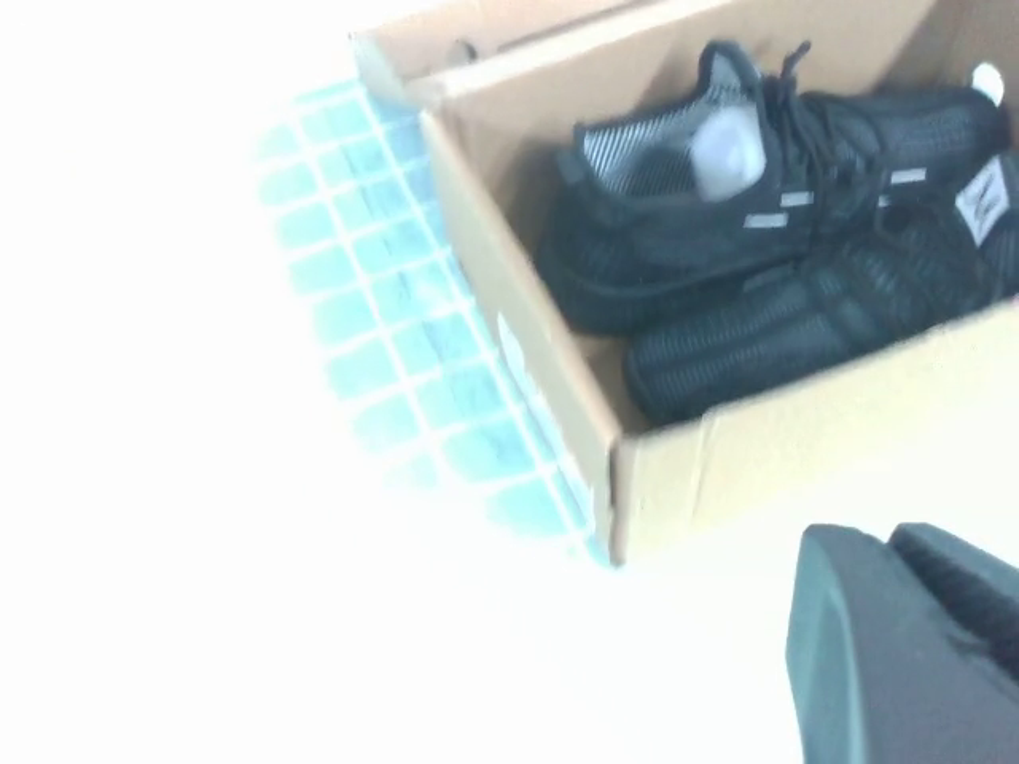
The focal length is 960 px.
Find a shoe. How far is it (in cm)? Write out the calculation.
Pixel: (639, 250)
Opposite edges: (704, 50), (803, 255)
Span in the image = √((803 - 704)² + (255 - 50)²) = 228 px
Real span ≈ 11.5 cm
Distance = focal length · real span / span in the image = 960 · 11.5 / 228 = 48.4 cm
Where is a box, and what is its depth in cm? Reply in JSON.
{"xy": [940, 390], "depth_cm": 45.1}
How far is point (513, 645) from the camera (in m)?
0.45
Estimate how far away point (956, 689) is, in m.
0.06
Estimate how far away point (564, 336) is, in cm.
38.6
